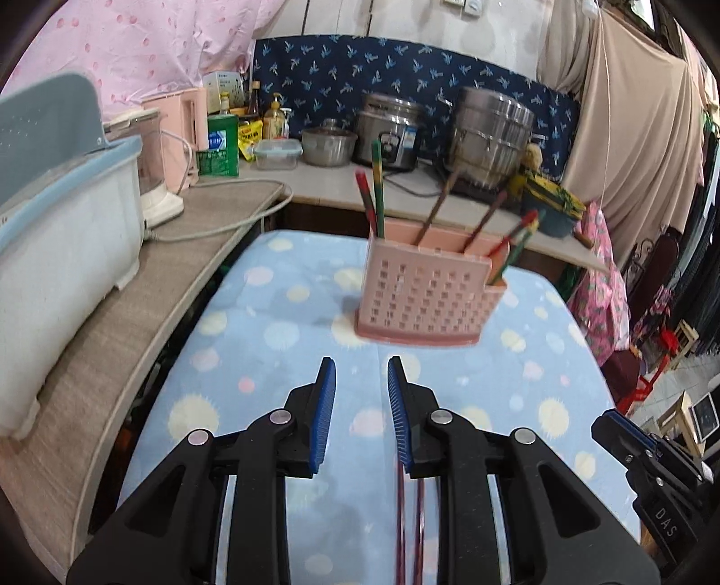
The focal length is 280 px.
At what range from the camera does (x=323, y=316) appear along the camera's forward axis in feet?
1.280

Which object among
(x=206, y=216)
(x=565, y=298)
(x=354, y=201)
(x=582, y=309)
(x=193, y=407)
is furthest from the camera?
(x=565, y=298)

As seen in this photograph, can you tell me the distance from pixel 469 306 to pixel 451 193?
61.0 cm

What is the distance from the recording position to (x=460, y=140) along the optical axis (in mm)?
737

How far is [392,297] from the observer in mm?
327

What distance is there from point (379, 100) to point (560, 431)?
95.5cm

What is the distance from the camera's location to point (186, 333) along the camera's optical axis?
332 millimetres

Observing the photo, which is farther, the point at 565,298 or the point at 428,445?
the point at 565,298

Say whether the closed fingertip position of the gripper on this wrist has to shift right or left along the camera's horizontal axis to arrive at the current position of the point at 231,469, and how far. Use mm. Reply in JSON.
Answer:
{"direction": "left", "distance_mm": 38}

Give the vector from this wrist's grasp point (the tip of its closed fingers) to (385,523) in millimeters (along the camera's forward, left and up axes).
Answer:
(62, -23, -183)

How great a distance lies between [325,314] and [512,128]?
775mm

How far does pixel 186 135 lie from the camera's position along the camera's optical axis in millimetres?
456

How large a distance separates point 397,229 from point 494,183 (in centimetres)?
65.9

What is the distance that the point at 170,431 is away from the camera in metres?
0.221

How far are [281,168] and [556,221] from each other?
2.856 feet

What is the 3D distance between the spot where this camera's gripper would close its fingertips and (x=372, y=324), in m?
0.227

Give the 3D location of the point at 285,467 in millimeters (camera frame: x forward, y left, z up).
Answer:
(66, 22, -50)

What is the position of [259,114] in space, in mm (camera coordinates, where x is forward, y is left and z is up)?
(842, 385, 671)

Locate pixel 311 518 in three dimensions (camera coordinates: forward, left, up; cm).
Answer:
(19.0, 4.6, -20.9)

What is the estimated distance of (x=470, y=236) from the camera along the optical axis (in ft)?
1.096

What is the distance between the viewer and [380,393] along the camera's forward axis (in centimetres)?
30.9

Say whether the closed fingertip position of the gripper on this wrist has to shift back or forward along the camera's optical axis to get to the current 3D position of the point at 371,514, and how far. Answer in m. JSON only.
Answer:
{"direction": "forward", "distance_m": 0.069}

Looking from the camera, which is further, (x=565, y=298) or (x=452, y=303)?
(x=565, y=298)

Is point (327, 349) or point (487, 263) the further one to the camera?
point (327, 349)

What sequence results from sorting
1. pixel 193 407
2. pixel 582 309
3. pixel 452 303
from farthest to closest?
pixel 582 309
pixel 452 303
pixel 193 407

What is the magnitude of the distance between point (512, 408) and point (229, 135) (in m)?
0.822

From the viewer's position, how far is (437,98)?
2.940 feet
